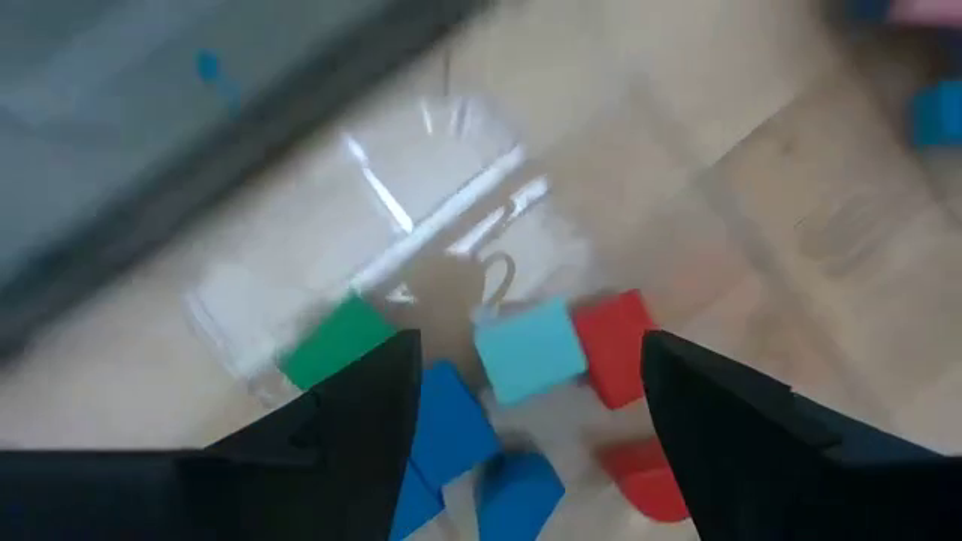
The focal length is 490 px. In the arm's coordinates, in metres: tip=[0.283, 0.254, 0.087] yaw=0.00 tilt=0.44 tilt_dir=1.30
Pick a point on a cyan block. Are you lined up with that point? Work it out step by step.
Cyan block: at (529, 353)
Where the gripper would land: (488, 341)
Error right in the picture ≈ 0.016 m
Error up in the picture ≈ -0.005 m
Picture right, in the arm's axes = (cos(yaw), sin(yaw)) = (cos(0.00), sin(0.00)) = (1.000, 0.000)
Picture up, in the arm's axes = (-sin(yaw), cos(yaw)) = (0.000, 1.000)
Move = error right * picture right + error up * picture up = 0.016 * (1.000, 0.000) + (-0.005) * (0.000, 1.000) = (0.016, -0.005) m
New position = tip + move = (0.283, 0.254) + (0.016, -0.005) = (0.299, 0.249) m
Distance to move = sqrt(0.016^2 + (-0.005)^2) = 0.017 m
Lined up (within 0.02 m)? 0.017 < 0.02, so yes
